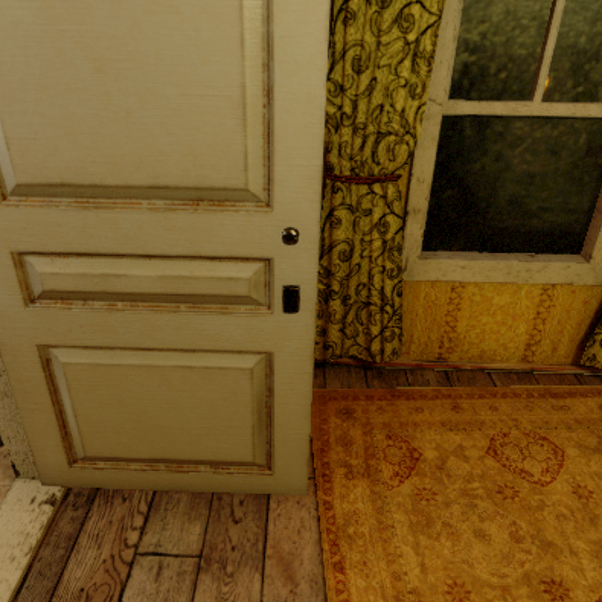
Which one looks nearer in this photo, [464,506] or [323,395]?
[464,506]

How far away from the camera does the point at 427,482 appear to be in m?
2.20

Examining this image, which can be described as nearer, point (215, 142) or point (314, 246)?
point (215, 142)

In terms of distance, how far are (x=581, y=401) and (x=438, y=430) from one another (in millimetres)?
834

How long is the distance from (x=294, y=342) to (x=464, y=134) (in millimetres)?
1320

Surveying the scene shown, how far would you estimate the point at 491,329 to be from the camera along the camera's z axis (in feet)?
8.87

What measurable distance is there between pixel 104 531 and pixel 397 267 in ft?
5.52

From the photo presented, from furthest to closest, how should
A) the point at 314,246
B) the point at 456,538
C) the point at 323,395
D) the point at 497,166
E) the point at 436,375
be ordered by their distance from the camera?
the point at 436,375 → the point at 323,395 → the point at 497,166 → the point at 456,538 → the point at 314,246

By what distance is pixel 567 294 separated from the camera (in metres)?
2.58

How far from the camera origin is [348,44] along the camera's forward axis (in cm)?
184

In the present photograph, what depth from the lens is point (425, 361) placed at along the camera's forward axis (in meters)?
2.83

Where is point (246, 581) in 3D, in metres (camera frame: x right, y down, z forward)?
(-0.20, 0.99, 1.84)

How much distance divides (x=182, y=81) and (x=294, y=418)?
1.23 m

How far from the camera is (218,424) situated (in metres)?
1.90

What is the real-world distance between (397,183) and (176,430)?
4.62ft

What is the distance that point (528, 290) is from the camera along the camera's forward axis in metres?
2.57

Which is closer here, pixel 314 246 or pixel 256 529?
pixel 314 246

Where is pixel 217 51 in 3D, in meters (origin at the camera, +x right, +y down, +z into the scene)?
(-0.22, -0.65, 1.19)

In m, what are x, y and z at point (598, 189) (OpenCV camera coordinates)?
(1.44, -0.55, 2.37)

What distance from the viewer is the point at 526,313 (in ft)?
8.68

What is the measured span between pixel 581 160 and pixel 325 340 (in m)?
1.51

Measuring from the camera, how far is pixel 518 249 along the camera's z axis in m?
2.54

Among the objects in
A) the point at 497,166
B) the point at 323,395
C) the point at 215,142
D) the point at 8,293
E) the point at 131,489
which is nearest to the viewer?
the point at 215,142
